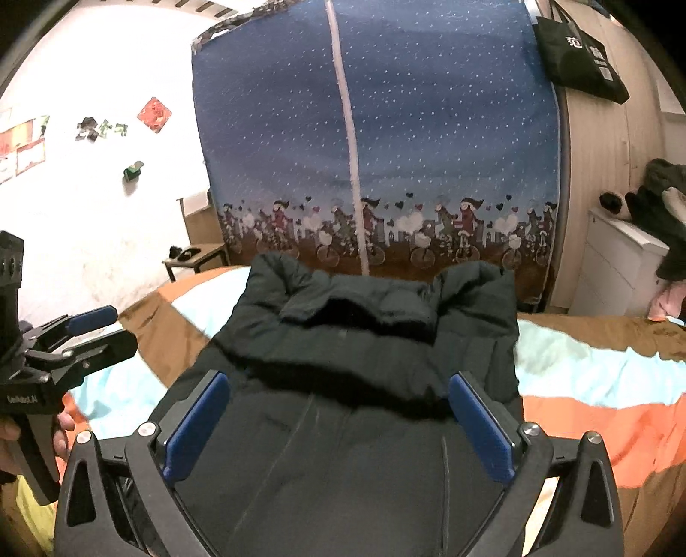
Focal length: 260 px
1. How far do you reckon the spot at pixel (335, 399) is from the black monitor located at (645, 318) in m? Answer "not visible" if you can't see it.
not visible
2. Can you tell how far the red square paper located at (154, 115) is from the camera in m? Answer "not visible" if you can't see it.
Roughly 1.554 metres from the viewpoint.
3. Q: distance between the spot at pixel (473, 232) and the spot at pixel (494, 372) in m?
Close to 0.667 metres.
